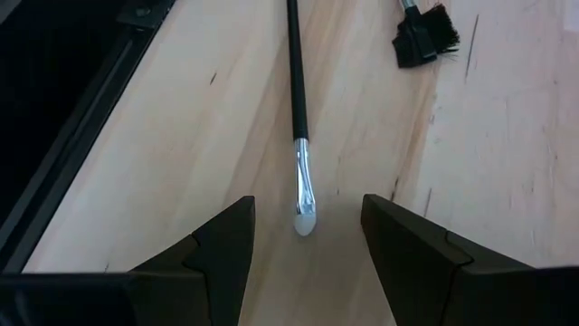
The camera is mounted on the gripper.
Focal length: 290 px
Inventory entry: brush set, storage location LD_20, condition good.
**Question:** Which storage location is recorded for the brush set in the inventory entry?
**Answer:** LD_20

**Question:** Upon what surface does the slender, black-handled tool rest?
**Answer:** On a light wooden surface

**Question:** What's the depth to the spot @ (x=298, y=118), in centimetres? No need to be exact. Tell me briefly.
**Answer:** The spot @ (x=298, y=118) lies at roughly 12 cm from the camera.

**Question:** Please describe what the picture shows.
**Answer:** A slender black-handled brush with a silver ferrule and a pale tip lies on a light wooden surface between two black gripper fingers, with a dark-bristled brush at the upper right and a black object at the left.

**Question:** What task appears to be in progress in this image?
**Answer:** Picking up a slender brush

